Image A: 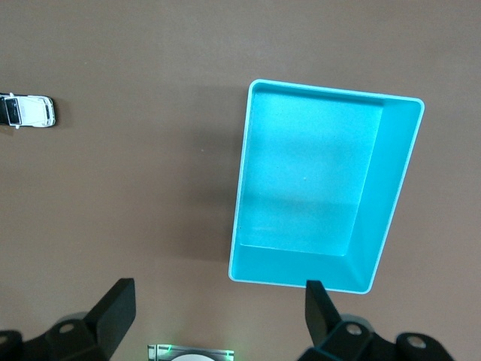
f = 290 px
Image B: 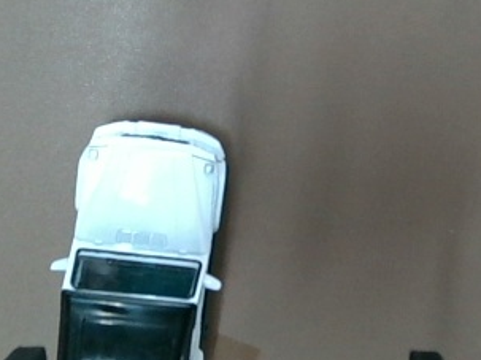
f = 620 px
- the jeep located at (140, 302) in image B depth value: 0.20 metres
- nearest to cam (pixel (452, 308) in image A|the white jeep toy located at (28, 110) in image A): The white jeep toy located at (28, 110) in image A
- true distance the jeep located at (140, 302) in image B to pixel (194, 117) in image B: 0.07 metres
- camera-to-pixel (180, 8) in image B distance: 0.23 metres
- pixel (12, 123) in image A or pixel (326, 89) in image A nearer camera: Pixel (326, 89) in image A
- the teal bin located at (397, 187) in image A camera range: 0.43 metres
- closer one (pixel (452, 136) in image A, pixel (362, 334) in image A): Pixel (362, 334) in image A
